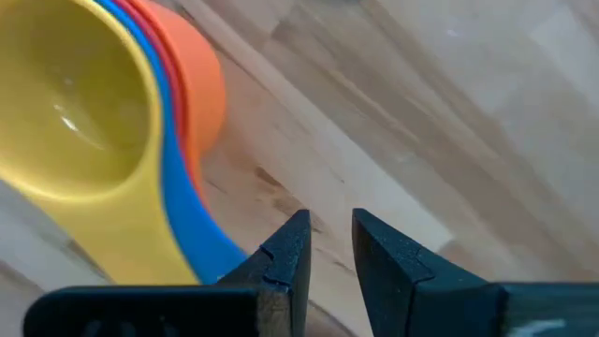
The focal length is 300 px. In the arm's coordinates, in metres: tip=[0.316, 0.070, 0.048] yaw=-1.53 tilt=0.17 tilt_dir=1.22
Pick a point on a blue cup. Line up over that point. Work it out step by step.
Blue cup: at (183, 178)
Spot straight below the gripper: (342, 173)
Gap right in the picture ≈ -0.050 m
Gap up in the picture ≈ 0.017 m
Picture right, in the arm's axes = (cos(yaw), sin(yaw)) = (cos(-1.53), sin(-1.53)) = (0.041, -0.999)
Picture up, in the arm's axes = (-sin(yaw), cos(yaw)) = (0.999, 0.041)
Move = gap right × picture right + gap up × picture up = -0.050 × (0.041, -0.999) + 0.017 × (0.999, 0.041) = (0.015, 0.051) m
Target = tip + move = (0.316, 0.070) + (0.015, 0.051) = (0.331, 0.121) m
Distance to move = √(0.015² + 0.051²) = 0.053 m
Already lined up (within 0.02 m)? 0.053 ≥ 0.02, so no
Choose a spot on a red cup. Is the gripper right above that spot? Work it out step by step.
Red cup: at (173, 56)
Spot straight below the gripper: (342, 173)
Gap right in the picture ≈ -0.055 m
Gap up in the picture ≈ 0.056 m
Picture right, in the arm's axes = (cos(yaw), sin(yaw)) = (cos(-1.53), sin(-1.53)) = (0.041, -0.999)
Picture up, in the arm's axes = (-sin(yaw), cos(yaw)) = (0.999, 0.041)
Move = gap right × picture right + gap up × picture up = -0.055 × (0.041, -0.999) + 0.056 × (0.999, 0.041) = (0.054, 0.057) m
Target = tip + move = (0.316, 0.070) + (0.054, 0.057) = (0.370, 0.127) m
Distance to move = √(0.054² + 0.057²) = 0.079 m
Lined up (within 0.02 m)? 0.079 ≥ 0.02, so no
